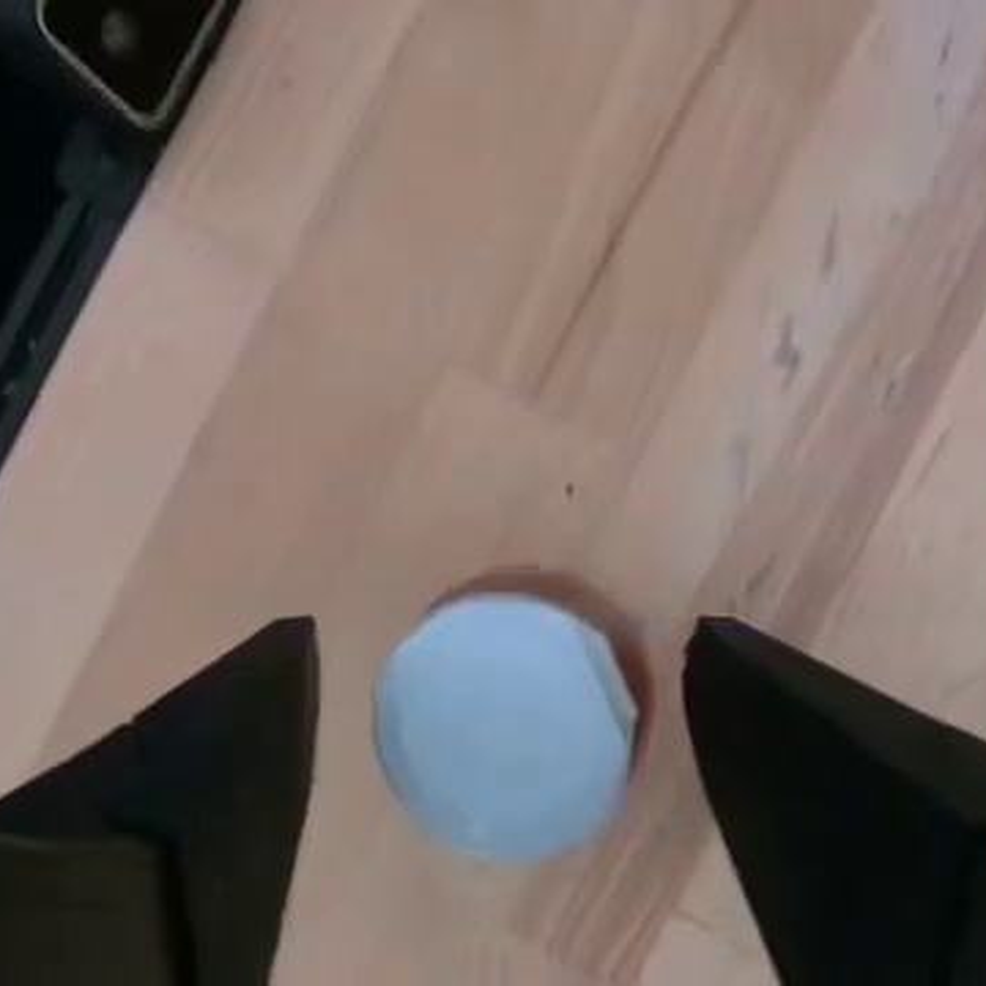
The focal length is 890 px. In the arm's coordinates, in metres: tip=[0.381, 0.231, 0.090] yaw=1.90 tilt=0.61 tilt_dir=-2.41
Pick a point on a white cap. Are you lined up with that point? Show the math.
White cap: pixel (508, 713)
Where the gripper would land, going straight down: (499, 640)
Gap right in the picture ~ 0.003 m
Gap up in the picture ~ -0.009 m
Picture right, in the arm's axes = (cos(yaw), sin(yaw)) = (cos(1.90), sin(1.90)) = (-0.323, 0.946)
Picture up, in the arm's axes = (-sin(yaw), cos(yaw)) = (-0.946, -0.323)
Move = gap right * picture right + gap up * picture up = 0.003 * (-0.323, 0.946) + (-0.009) * (-0.946, -0.323) = (0.008, 0.006) m
Goal = tip + move = (0.381, 0.231) + (0.008, 0.006) = (0.389, 0.237) m
Length of the move = sqrt(0.008**2 + 0.006**2) = 0.010 m
Lined up (within 0.02 m)? 0.010 < 0.02, so yes
